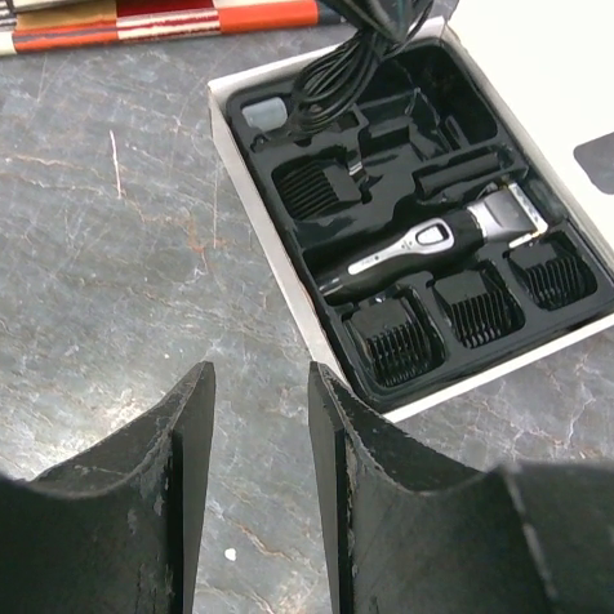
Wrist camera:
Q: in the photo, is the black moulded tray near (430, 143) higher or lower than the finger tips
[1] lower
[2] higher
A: [2]
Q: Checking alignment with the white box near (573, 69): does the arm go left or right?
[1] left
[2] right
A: [2]
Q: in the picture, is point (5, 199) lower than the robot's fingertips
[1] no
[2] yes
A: [1]
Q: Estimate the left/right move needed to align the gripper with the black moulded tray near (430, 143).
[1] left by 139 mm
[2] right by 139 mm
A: [2]
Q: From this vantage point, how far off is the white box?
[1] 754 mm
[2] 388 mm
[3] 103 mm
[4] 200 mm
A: [2]
